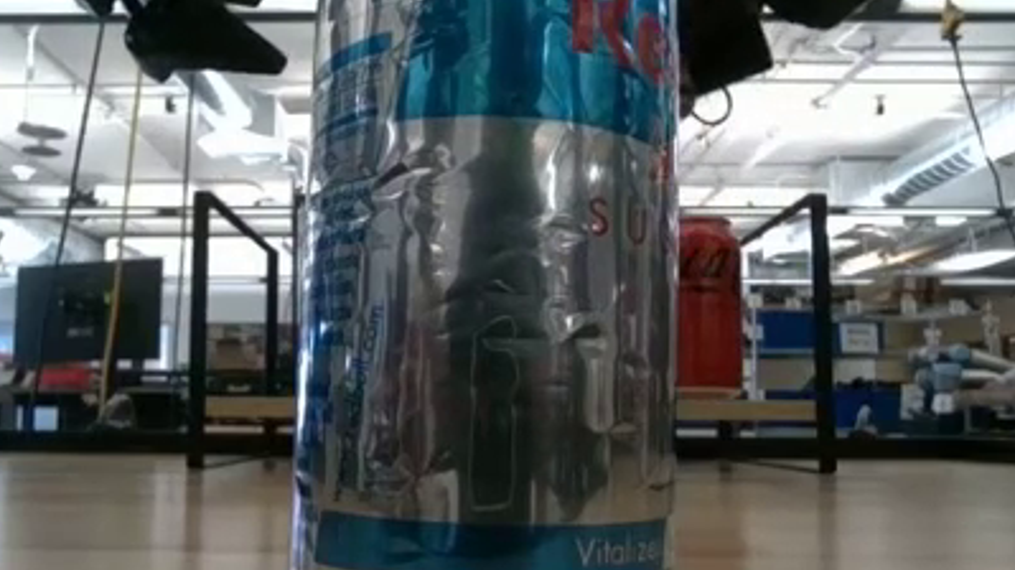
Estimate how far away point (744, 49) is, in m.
0.351
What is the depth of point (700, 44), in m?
0.355
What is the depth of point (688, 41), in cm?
35.2
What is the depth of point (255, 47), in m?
0.452
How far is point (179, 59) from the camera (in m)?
0.458
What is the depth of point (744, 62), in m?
0.351
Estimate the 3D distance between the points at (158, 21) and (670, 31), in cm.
28.5
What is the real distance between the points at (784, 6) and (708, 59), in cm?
4.6
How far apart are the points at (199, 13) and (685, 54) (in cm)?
26.6
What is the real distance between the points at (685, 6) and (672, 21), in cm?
1.6
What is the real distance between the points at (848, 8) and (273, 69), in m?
0.283
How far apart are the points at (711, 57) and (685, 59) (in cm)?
1.1
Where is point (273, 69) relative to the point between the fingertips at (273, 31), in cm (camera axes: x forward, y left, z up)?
3.1, 0.7, -1.0
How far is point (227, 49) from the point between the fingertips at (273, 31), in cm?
4.6
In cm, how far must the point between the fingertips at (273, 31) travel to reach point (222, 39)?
5.0
